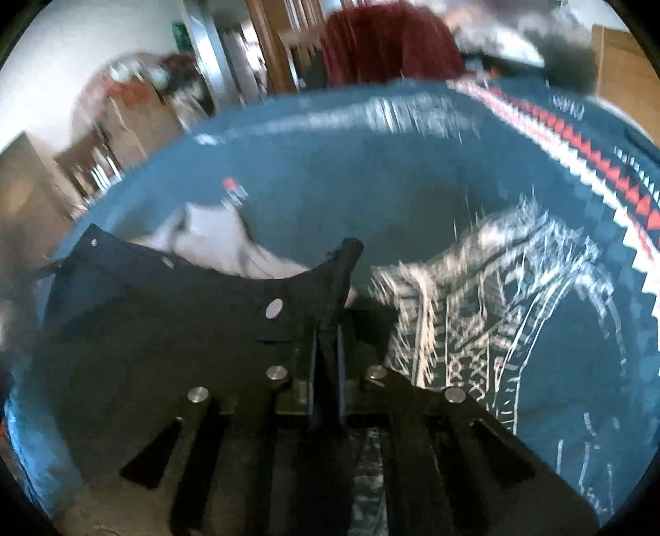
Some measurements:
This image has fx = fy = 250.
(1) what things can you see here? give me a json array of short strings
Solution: ["black gripper", "dark fabric with round metallic dots", "blue patterned cloth", "light-coloured fabric", "dark red fabric", "wooden furniture"]
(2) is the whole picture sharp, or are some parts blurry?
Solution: it's a bit soft overall, and the background around the edges is blurry.
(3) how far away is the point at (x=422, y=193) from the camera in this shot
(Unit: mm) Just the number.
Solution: 257
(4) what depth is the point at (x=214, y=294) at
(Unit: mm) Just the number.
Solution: 226
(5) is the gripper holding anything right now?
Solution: yes, it looks like it's pinching a piece of dark fabric.
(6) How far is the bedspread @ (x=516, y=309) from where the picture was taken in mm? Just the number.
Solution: 143
